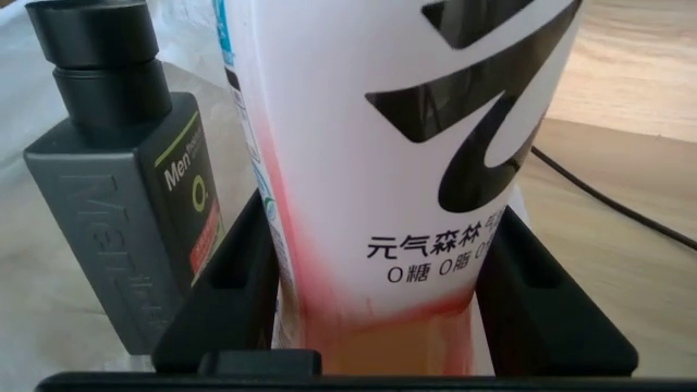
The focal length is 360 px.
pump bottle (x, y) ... (120,196)
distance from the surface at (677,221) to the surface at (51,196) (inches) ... 14.3
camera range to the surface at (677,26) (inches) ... 12.9
